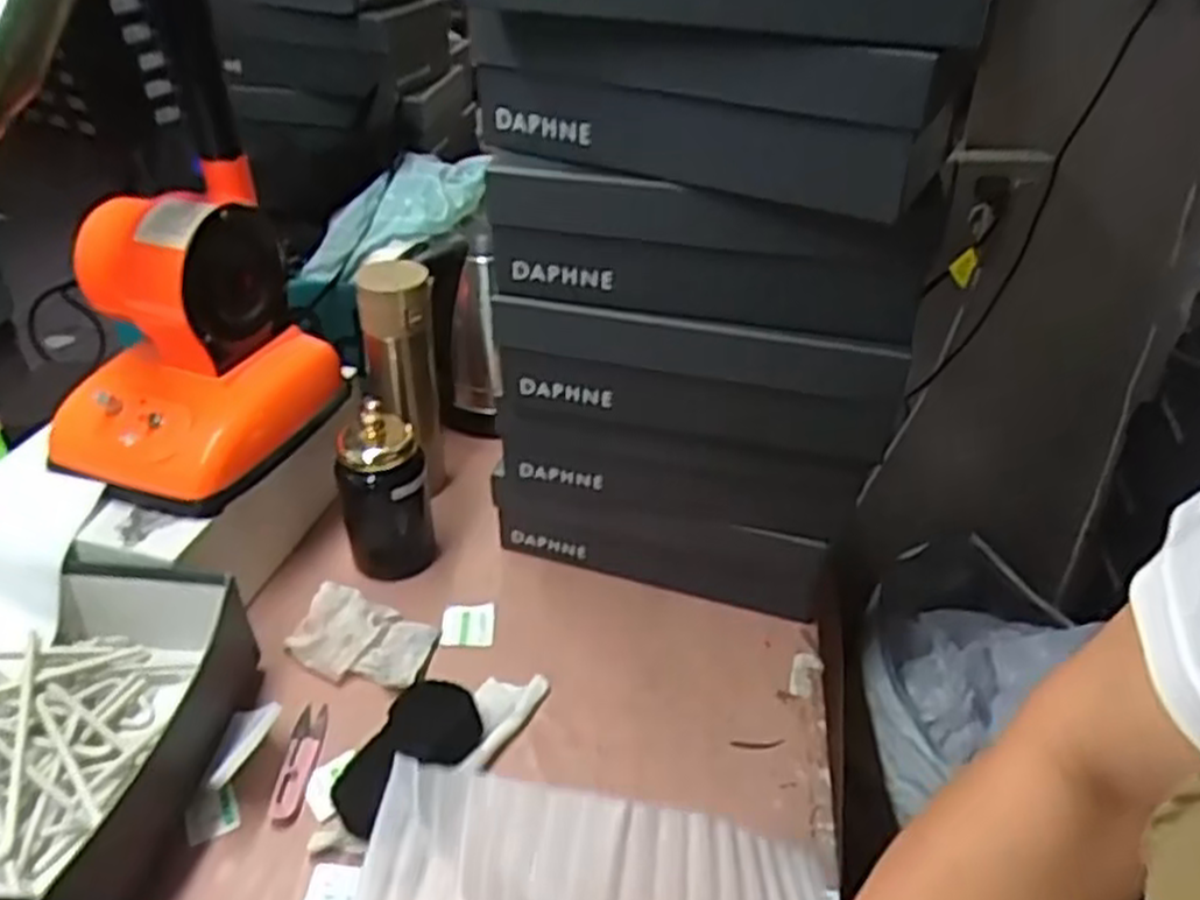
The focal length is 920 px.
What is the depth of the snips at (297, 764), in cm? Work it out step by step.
Edges: (322, 705), (282, 825)
True span ≈ 9.6 cm
Span in pixels = √((322 − 282)² + (825 − 705)²) = 126 px
Depth = focal length × true span / span in pixels = 920 × 9.6 / 126 = 70.1 cm
